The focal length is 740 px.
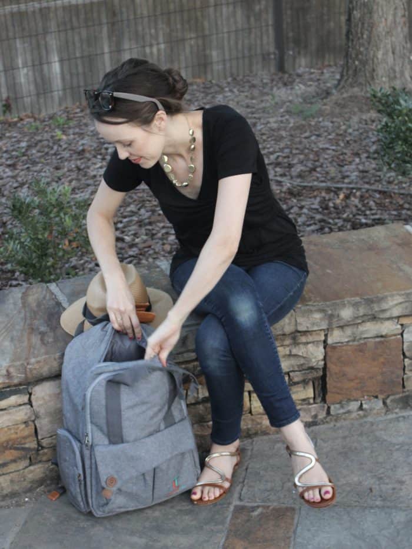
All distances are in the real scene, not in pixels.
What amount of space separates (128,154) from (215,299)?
1.92 ft

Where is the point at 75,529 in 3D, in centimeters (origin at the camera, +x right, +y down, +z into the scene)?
(-45, 88, 257)

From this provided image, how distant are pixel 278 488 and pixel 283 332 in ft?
1.90

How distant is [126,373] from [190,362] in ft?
1.53

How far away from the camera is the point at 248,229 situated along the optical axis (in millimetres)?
2785

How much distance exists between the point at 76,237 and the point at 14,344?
4.11ft

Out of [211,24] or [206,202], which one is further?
[211,24]

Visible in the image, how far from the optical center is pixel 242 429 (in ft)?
9.87

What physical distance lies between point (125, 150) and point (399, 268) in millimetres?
1309

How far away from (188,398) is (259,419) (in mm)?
329

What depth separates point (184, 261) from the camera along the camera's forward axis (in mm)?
2893

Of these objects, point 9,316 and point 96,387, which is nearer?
point 96,387

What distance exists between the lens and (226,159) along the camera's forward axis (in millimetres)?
2551

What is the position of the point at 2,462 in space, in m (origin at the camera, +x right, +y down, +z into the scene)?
(-0.75, 0.69, 2.73)

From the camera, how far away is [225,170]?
2529 millimetres

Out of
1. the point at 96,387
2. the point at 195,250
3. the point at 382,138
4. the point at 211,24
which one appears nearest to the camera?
the point at 96,387

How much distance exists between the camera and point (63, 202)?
3.83 meters

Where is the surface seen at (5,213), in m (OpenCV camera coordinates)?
(-1.36, -0.41, 5.04)

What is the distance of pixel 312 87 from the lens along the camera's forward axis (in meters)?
7.54

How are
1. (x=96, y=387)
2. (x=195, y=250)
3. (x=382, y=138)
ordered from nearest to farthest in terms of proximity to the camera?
1. (x=96, y=387)
2. (x=195, y=250)
3. (x=382, y=138)

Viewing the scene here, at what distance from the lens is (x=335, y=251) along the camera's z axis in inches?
130

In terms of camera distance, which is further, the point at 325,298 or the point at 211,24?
the point at 211,24

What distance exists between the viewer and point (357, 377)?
3.03 metres
